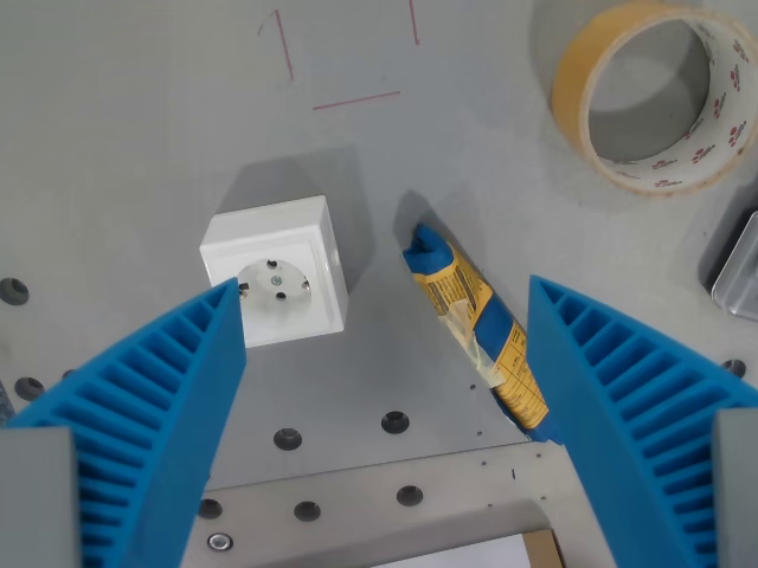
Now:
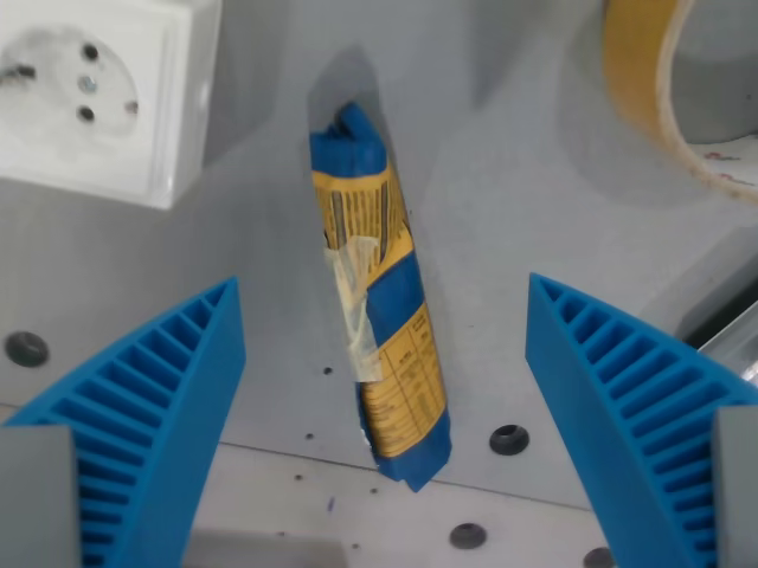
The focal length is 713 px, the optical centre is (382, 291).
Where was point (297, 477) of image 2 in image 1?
[483, 463]
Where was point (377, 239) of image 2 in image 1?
[466, 299]
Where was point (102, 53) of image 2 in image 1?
[279, 262]
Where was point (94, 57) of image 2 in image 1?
[275, 265]
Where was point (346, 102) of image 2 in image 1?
[416, 224]
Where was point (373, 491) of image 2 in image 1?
[538, 456]
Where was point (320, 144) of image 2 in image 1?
[410, 258]
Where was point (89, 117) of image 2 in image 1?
[283, 297]
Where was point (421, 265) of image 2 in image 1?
[503, 299]
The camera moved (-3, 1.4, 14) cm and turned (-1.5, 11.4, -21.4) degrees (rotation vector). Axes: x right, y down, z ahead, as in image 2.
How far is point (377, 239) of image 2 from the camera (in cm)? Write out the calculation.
In image 1: (466, 299)
Lens distortion: small
Without the rotation = (466, 299) rotated by (1.5, -11.4, 21.4) degrees = (322, 284)
Disparity in x = 322 - 377 = -55 px
Pixels from centre = 322 - 382 = -60 px
Depth = (focal length · move right - pixels from centre · move ahead) / disparity = (713 · (-3) - (-60) · 14) / (-55) = (-2139 - (-840)) / (-55) = -1299 / (-55) = 23.6 cm
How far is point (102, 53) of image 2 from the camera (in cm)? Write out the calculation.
In image 1: (279, 262)
Lens distortion: small
Without the rotation = (279, 262) rotated by (1.5, -11.4, 21.4) degrees = (153, 177)
Disparity in y = 177 - 53 = 124 px
Pixels from centre = 177 - 291 = -114 px
Depth = (focal length · move down - pixels from centre · move ahead) / disparity = (713 · 1.4 - (-114) · 14) / 124 = (998.2 - (-1596)) / 124 = 2594.2 / 124 = 20.9 cm
